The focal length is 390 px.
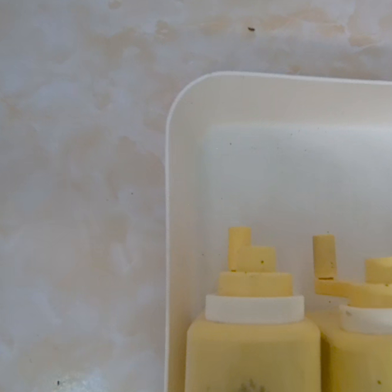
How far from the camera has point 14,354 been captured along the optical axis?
207mm

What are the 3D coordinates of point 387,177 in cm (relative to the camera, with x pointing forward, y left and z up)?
(20.3, -10.6, 1.0)

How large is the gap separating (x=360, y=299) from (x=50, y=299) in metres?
0.151

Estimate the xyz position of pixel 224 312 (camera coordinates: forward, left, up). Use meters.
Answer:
(0.126, -0.010, -0.035)

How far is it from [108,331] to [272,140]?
0.124 meters

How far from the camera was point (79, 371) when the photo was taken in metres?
0.203

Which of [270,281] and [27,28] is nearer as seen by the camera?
[270,281]

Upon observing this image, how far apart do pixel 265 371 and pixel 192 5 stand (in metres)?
0.188

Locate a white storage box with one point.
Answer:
[384, 86]

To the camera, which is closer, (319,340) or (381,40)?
(319,340)

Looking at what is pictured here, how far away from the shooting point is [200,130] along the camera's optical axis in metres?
0.211

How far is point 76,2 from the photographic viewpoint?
23.3 cm

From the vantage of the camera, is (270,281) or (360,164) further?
(360,164)

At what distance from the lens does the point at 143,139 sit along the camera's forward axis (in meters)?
0.218

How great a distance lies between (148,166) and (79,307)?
7.4cm

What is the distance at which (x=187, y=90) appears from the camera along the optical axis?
177 mm

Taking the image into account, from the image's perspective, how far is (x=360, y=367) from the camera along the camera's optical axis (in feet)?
0.374

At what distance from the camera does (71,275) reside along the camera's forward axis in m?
0.211
